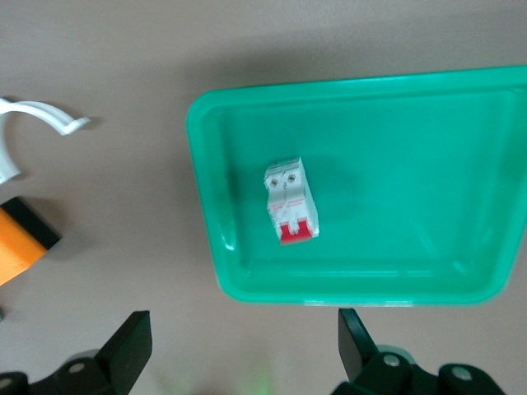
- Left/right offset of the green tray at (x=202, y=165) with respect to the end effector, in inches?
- Around 2 in left.
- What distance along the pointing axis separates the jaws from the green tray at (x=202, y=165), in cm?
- That'd be 18 cm.
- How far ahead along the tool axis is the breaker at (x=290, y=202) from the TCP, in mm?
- 138 mm along the approach axis.
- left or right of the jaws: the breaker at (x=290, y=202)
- Right, judging by the image.
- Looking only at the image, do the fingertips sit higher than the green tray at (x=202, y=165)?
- No.
